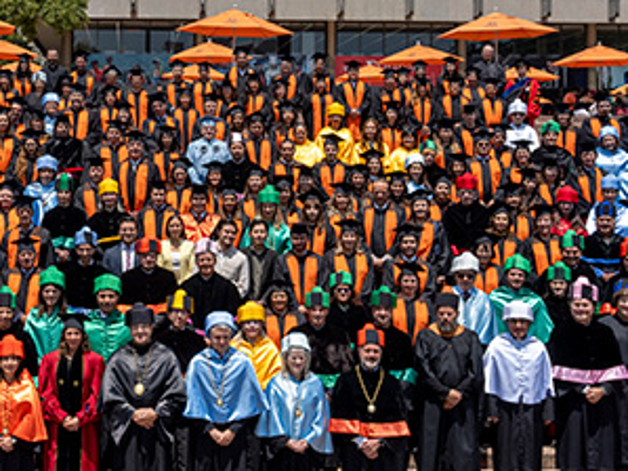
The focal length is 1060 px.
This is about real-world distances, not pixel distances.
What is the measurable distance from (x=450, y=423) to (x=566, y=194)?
4184 millimetres

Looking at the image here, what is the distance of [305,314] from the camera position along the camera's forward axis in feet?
26.4

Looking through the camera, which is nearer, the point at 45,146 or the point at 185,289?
the point at 185,289

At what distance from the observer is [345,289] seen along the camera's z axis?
8104 mm

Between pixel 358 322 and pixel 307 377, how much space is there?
3.40ft

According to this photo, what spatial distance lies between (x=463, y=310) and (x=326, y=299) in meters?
1.15

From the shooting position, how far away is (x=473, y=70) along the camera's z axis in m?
16.6

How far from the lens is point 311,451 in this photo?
694cm

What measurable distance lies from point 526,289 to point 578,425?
1306 millimetres

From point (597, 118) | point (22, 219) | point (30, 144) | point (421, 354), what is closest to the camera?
point (421, 354)

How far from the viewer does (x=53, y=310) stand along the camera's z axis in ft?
25.7

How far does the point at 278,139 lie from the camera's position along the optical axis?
41.9ft

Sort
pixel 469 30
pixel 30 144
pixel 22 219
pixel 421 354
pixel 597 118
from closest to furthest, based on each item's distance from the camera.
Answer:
pixel 421 354 < pixel 22 219 < pixel 30 144 < pixel 597 118 < pixel 469 30

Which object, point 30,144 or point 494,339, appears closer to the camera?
point 494,339

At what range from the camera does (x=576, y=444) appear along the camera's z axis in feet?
26.5

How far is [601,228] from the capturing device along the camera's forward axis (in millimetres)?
10308

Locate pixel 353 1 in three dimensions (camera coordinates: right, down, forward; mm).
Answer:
(1175, -7277, 33045)

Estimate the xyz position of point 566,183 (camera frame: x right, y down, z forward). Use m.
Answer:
(2.68, -0.57, 12.04)

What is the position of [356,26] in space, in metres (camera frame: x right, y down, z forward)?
(1.29, -6.76, 34.45)

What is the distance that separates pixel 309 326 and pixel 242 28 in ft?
41.4

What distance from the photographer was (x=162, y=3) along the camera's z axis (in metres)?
32.0

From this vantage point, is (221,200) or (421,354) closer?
(421,354)

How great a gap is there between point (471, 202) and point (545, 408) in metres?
3.11
